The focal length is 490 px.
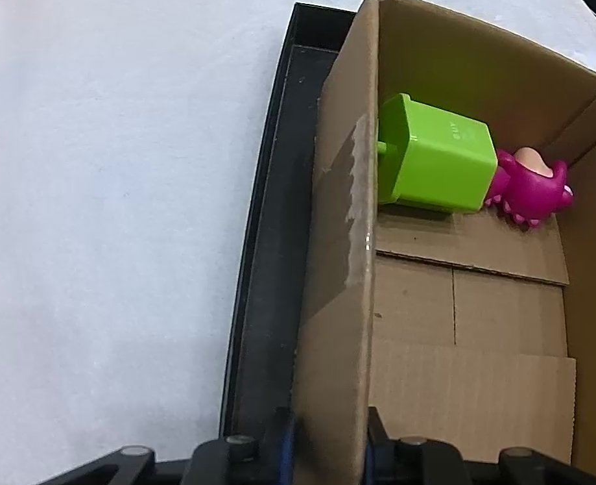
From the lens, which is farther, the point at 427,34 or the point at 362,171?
the point at 427,34

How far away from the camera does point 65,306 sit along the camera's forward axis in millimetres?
220

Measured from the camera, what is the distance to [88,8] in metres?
0.302

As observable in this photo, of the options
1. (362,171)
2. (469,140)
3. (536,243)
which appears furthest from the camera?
(536,243)

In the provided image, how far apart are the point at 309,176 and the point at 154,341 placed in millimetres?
119

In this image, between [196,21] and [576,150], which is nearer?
[576,150]

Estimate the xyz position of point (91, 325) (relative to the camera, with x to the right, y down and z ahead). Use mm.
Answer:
(-101, 38, 218)

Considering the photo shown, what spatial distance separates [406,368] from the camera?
0.717 feet

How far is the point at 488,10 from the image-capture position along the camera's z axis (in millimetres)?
360

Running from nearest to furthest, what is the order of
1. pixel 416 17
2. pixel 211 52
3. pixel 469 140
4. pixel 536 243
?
pixel 416 17
pixel 469 140
pixel 536 243
pixel 211 52

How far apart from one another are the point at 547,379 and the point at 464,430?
57mm

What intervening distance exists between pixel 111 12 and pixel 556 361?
362mm

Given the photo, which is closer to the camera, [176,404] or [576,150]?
[176,404]

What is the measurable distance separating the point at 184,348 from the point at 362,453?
130mm

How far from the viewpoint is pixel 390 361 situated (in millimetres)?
218

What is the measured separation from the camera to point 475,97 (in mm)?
228

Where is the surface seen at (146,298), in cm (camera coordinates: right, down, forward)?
(-7.4, 2.6, 22.8)

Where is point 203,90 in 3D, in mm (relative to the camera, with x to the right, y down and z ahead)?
(-58, -93, 282)

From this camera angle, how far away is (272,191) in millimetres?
257

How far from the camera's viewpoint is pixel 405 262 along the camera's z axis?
24.5 cm

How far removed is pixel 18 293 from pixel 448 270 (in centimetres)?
22.5

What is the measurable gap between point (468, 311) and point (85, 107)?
250 mm

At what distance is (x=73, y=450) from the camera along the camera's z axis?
0.193 meters
